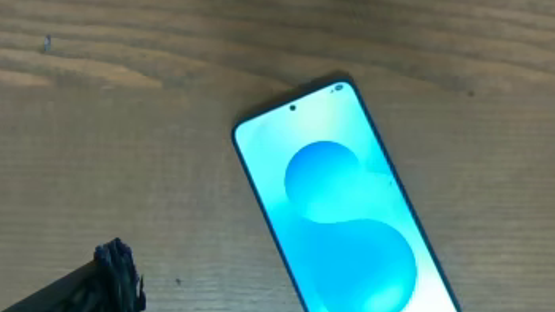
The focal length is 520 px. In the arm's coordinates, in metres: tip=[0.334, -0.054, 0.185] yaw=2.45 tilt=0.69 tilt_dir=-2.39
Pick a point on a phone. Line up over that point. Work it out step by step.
Phone: at (375, 292)
Spot straight below the gripper: (312, 250)
Error right in the image ≈ 0.033 m
Error up in the image ≈ -0.021 m
Image right, in the arm's axes = (cos(yaw), sin(yaw)) = (cos(2.45), sin(2.45)) = (-0.770, 0.638)
Image up, in the arm's axes = (-sin(yaw), cos(yaw)) = (-0.638, -0.770)
Move = error right × image right + error up × image up = 0.033 × (-0.770, 0.638) + (-0.021) × (-0.638, -0.770) = (-0.012, 0.037) m
Target = tip + move = (0.334, -0.054) + (-0.012, 0.037) = (0.322, -0.017) m
Distance to move = √((-0.012)² + 0.037²) = 0.039 m
Lined up before the move (within 0.02 m)? 0.039 ≥ 0.02, so no
